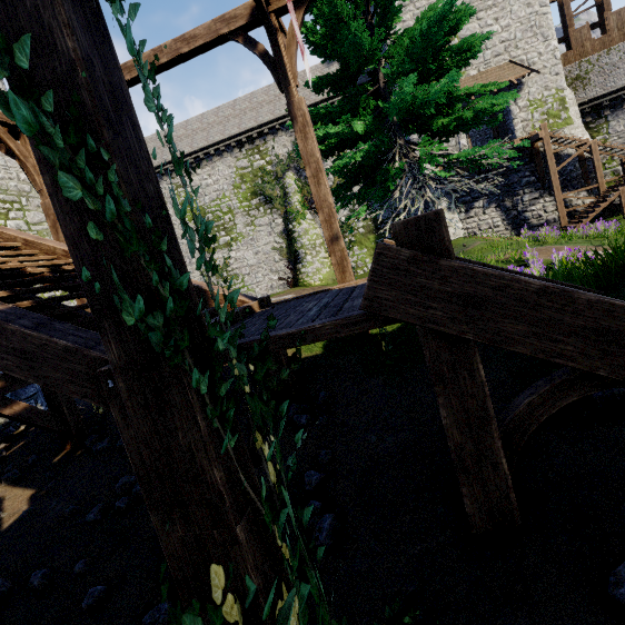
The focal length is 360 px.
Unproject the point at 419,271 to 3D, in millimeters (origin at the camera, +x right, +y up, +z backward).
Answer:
(765, 296, -2507)

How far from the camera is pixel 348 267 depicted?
274 inches

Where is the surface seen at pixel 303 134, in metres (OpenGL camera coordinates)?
(-0.18, 3.41, -6.61)

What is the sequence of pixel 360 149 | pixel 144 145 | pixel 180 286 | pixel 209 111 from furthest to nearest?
pixel 209 111
pixel 360 149
pixel 144 145
pixel 180 286

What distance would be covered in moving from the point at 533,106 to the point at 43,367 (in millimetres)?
28059

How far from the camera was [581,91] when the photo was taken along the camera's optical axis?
73.7 feet

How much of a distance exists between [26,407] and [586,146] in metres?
27.5

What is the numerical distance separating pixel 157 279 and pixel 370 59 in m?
9.42

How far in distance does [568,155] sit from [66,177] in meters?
28.2

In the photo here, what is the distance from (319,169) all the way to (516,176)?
21.7 metres

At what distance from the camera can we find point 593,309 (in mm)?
2322

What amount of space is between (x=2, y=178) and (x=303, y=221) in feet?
60.2

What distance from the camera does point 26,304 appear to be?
4321mm

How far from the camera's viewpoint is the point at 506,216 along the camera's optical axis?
23255mm

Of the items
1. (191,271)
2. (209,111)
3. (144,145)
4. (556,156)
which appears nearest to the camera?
(144,145)

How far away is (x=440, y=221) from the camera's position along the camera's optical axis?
2.45 meters

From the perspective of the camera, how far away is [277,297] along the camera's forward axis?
2665 centimetres

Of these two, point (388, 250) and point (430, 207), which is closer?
point (388, 250)

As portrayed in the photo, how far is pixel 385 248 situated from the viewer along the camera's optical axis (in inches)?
99.3

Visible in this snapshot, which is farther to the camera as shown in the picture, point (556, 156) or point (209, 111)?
point (209, 111)

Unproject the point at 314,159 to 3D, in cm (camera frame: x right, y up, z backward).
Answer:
(3, 294, -666)

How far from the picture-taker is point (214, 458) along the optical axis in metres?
1.49

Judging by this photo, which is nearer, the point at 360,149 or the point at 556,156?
the point at 360,149
